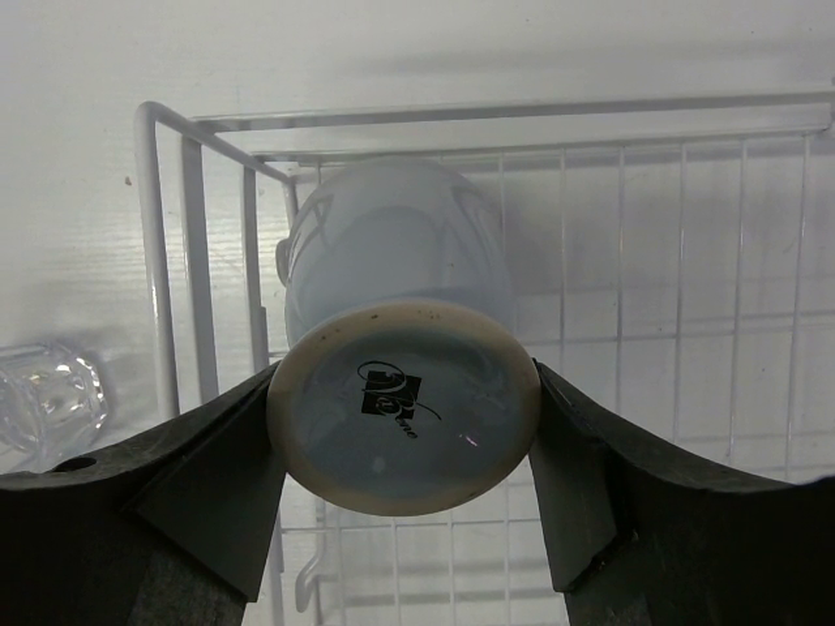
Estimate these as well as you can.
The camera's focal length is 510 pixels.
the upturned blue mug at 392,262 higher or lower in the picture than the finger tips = higher
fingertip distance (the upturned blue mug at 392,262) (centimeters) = 3
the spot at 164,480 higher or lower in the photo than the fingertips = lower
